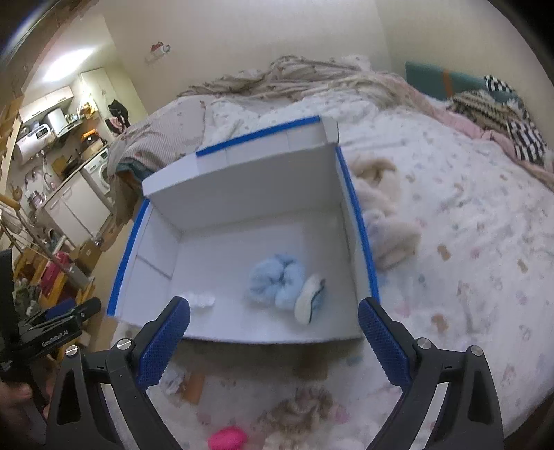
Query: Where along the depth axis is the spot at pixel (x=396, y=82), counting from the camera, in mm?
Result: 673 mm
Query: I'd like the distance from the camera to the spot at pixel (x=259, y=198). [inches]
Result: 13.5 in
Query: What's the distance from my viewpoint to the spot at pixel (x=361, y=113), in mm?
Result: 706 mm
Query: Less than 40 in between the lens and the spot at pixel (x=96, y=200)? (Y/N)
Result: N
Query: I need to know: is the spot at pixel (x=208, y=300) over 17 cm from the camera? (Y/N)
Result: Y
